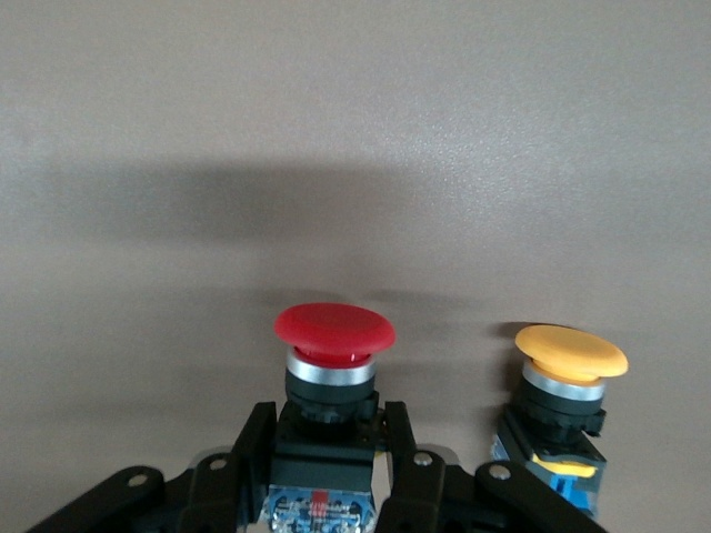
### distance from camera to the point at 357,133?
Approximately 0.164 m.

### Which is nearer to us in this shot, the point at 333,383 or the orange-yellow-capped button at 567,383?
It's the point at 333,383.

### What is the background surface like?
Plain, smooth and greyish

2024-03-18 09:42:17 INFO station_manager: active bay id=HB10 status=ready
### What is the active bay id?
The active bay id is HB10.

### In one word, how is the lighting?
Dim

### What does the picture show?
Two mushroom-shaped push buttons, one red and one yellow-orange, are seen near black gripper parts against a plain grey surface.

